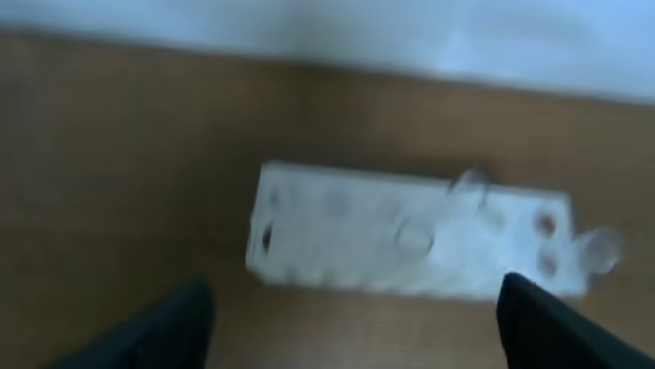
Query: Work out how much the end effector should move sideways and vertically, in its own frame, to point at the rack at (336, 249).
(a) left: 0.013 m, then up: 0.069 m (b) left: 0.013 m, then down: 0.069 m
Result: (b)
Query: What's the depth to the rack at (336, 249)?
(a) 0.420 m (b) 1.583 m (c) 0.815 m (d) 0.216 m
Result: (d)
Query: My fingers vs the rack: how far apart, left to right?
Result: left: 0.013 m
